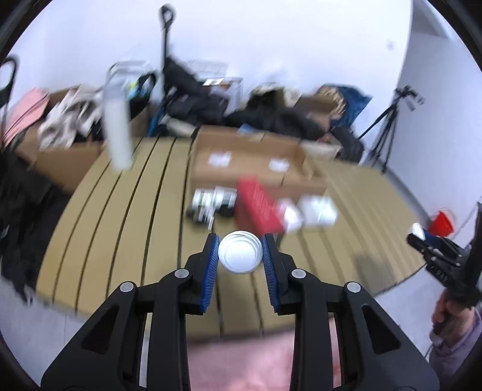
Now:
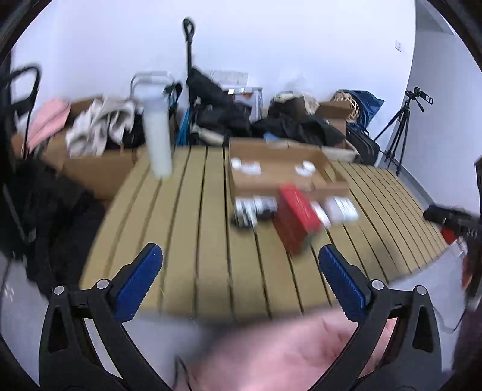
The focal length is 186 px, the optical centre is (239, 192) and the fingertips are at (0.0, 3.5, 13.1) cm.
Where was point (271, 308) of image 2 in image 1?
[223, 322]
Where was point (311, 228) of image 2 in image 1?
[271, 227]
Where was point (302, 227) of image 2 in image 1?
[258, 224]
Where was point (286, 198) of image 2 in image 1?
[244, 191]
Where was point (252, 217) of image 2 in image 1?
[209, 212]
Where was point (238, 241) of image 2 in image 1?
[191, 238]
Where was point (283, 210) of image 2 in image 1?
[240, 205]
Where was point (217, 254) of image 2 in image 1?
[168, 251]
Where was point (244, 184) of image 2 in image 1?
[206, 176]
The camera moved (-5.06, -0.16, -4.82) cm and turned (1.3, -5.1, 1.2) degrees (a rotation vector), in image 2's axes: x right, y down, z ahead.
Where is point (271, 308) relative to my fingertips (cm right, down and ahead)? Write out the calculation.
Match in image 1: (223, 322)
Lens distortion: too large to triangulate
Estimated depth ≈ 26.0 cm
Right of the camera ≈ 5.3 cm
Down from the camera ≈ 19.2 cm
Offset = (right, down, depth) − fingertips = (5.3, 19.2, 26.0) − (0.0, 3.5, 13.1) = (5.3, 15.7, 12.9) cm
If I closed now, would that point be between the fingertips? no
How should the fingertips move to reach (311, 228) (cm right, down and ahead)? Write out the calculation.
Match in image 1: (271, 227)
Lens distortion: too large to triangulate
Estimated depth ≈ 26.6 cm
Right of the camera ≈ 11.1 cm
Down from the camera ≈ 5.6 cm
Offset = (right, down, depth) − fingertips = (11.1, 5.6, 26.6) − (0.0, 3.5, 13.1) = (11.1, 2.1, 13.5) cm
If I closed now, would that point be between the fingertips? no
